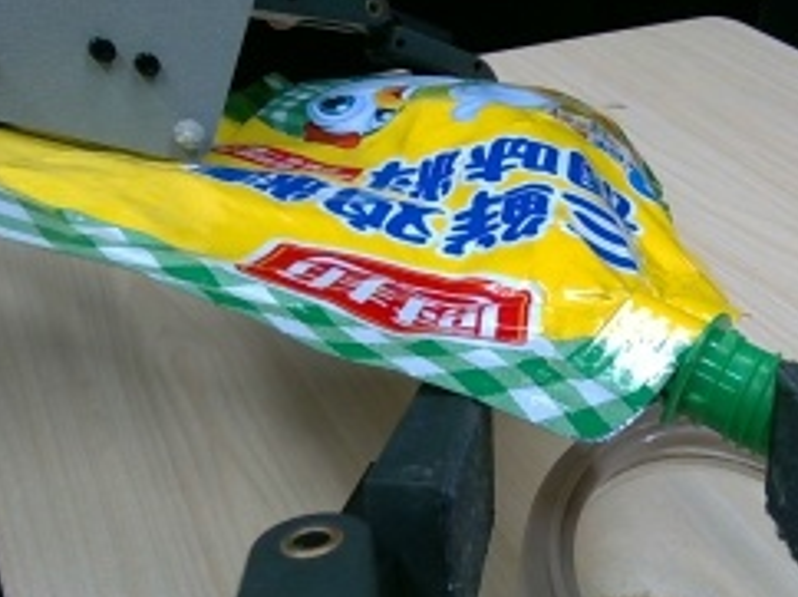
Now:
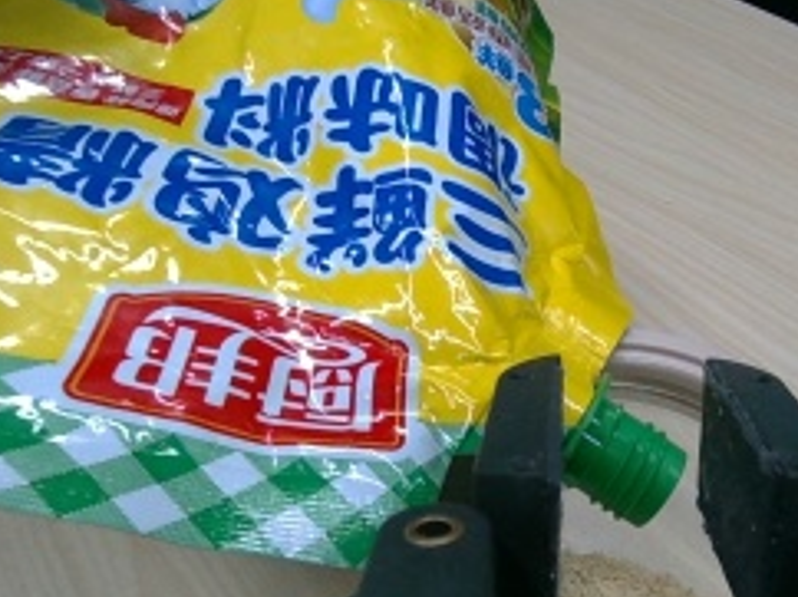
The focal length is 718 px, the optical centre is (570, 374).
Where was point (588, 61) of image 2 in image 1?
[686, 124]
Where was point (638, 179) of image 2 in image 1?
[728, 243]
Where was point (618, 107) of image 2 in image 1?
[712, 171]
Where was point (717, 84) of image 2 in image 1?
out of view
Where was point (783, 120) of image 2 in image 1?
out of view
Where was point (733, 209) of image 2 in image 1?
out of view
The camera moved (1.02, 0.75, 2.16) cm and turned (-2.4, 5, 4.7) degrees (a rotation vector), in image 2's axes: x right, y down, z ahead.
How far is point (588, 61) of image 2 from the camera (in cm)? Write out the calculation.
Match in image 1: (686, 124)
Lens distortion: small
Corrected for the turn = (686, 124) rotated by (2.4, -5, -4.7) degrees = (602, 86)
Parallax in y = 86 − 61 = 25 px
Pixels from centre = 86 − 374 = -288 px
Depth = (focal length × move down − pixels from centre × move ahead) ÷ parallax = (718 × 0.75 − (-288) × 2.16) ÷ 25 = (538.5 − (-622.08)) ÷ 25 = 1160.58 ÷ 25 = 46.4 cm
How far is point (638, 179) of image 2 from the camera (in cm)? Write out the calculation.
Match in image 1: (728, 243)
Lens distortion: small
Corrected for the turn = (728, 243) rotated by (2.4, -5, -4.7) degrees = (652, 204)
Parallax in y = 204 − 179 = 25 px
Pixels from centre = 204 − 374 = -170 px
Depth = (focal length × move down − pixels from centre × move ahead) ÷ parallax = (718 × 0.75 − (-170) × 2.16) ÷ 25 = (538.5 − (-367.2)) ÷ 25 = 905.7 ÷ 25 = 36.2 cm
